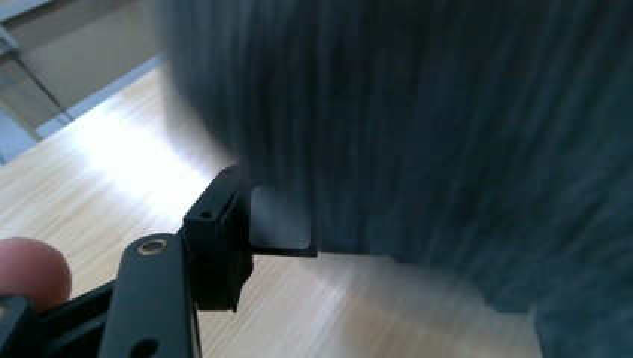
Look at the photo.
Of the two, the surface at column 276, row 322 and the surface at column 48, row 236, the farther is the surface at column 48, row 236.
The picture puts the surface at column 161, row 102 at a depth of 16 inches.
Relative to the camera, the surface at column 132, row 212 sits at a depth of 11 inches.
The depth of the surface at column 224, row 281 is 3 inches.
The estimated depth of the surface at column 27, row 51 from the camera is 47 inches.
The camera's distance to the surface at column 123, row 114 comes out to 16 inches.
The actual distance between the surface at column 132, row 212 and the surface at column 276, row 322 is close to 7 inches.
